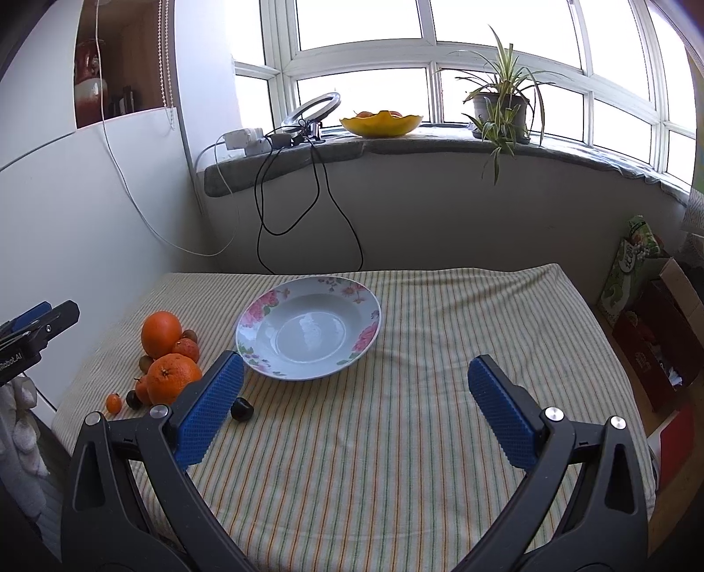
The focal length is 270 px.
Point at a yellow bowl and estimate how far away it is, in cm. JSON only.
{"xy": [381, 124], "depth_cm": 49.1}
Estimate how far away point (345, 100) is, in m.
1.11
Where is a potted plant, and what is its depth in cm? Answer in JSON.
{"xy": [502, 106], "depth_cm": 37.4}
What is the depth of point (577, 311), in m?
0.28
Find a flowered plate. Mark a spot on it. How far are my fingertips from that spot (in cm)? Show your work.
Where the fingertips would meet: pixel (356, 353), depth ~ 12.9 cm
Flowered plate: pixel (308, 335), depth ~ 32.9 cm
Ahead = object depth - fingertip depth = 32.9 - 12.9 = 20.0 cm
Right of the fingertips ~ -5.8 cm
Down from the fingertips ~ 3.4 cm
Straight-line distance = sqrt(ahead**2 + right**2 + down**2) = sqrt(20.0**2 + (-5.8)**2 + 3.4**2) = 21.1 cm
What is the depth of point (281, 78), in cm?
101.5
